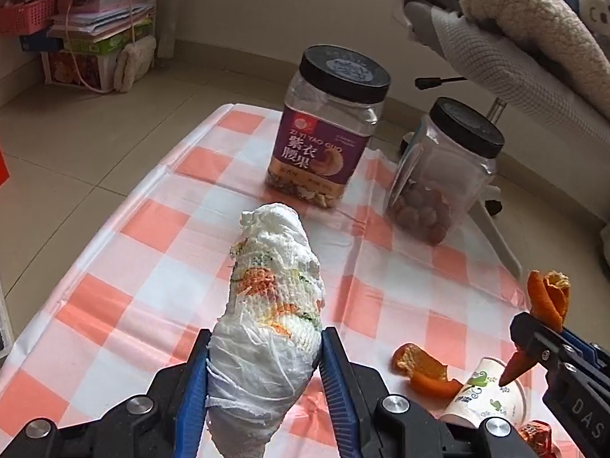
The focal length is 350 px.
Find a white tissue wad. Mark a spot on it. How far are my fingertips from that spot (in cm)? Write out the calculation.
Where the fingertips would meet: pixel (267, 345), depth ≈ 13.1 cm
White tissue wad: pixel (267, 340), depth ≈ 10.2 cm
Forward = object depth − fingertip depth = 10.2 − 13.1 = -2.9 cm
Right of the fingertips ≈ 0.0 cm
Down from the fingertips ≈ -0.9 cm
Straight-line distance = √(forward² + right² + down²) = √((-2.9)² + 0.0² + (-0.9)²) = 3.0 cm
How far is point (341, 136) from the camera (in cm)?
32.6
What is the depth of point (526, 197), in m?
1.08
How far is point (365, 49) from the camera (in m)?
1.00
